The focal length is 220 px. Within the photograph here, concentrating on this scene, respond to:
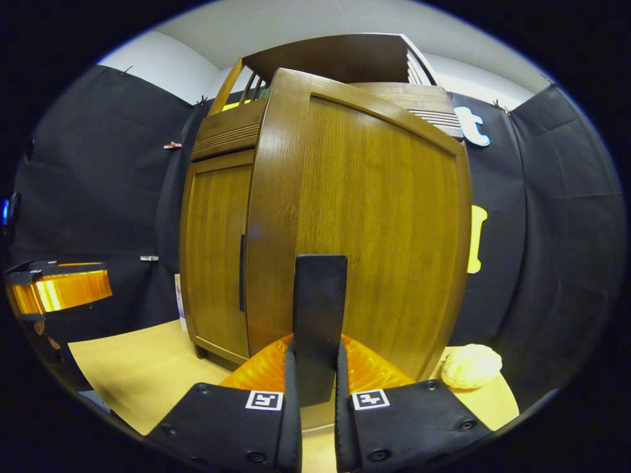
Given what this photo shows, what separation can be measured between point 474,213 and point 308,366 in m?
0.96

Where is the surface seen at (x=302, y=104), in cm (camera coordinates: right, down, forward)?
(-1.1, -12.7, 14.6)

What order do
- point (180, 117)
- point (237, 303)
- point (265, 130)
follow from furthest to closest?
point (180, 117), point (237, 303), point (265, 130)

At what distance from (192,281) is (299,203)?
38.6 cm

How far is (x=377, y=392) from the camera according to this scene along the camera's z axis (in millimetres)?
62

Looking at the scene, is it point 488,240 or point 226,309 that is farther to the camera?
point 488,240

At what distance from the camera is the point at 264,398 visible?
0.06 meters

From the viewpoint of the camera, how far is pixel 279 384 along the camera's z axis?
0.07 meters

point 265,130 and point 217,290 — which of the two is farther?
point 217,290

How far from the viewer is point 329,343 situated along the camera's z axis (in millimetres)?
116

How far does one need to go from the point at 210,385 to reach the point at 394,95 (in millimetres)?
452

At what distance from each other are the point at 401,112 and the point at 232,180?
1.042ft

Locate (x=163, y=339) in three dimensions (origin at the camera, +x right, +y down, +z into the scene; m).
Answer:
(-0.539, 0.413, 0.515)

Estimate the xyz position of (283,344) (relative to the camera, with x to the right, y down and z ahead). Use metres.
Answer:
(-0.021, 0.082, 0.122)

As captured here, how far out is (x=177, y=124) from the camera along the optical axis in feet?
2.93

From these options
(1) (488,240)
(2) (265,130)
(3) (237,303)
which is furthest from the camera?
(1) (488,240)

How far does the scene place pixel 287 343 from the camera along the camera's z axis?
0.12m

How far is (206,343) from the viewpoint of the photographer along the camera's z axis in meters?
0.42

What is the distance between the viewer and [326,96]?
153 millimetres

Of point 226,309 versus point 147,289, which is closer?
point 226,309

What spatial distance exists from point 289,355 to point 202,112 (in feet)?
4.60

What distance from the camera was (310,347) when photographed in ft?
0.38

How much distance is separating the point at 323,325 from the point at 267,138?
0.15 m
